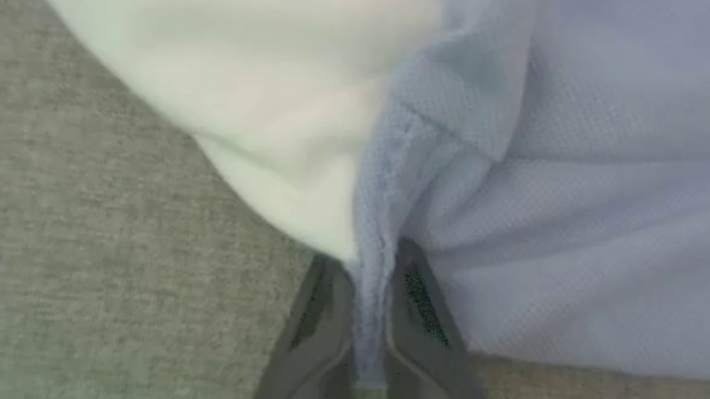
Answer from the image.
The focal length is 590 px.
Give me the range from the camera to the surface at (x=176, y=211). No need to be exact. The depth is 10 cm.
From this vantage point, how far off is the surface at (x=35, y=296)? No need to be exact. Its depth is about 9 cm.
Give me the range from the camera to the surface at (x=167, y=314). No need to be exact. Roughly 10 cm.
What depth does the camera see the surface at (x=216, y=352) at? No need to be exact. About 10 cm from the camera.
In this picture, how far from the camera is the surface at (x=242, y=225)? No need to be exact. The camera is 10 cm from the surface at (x=242, y=225).
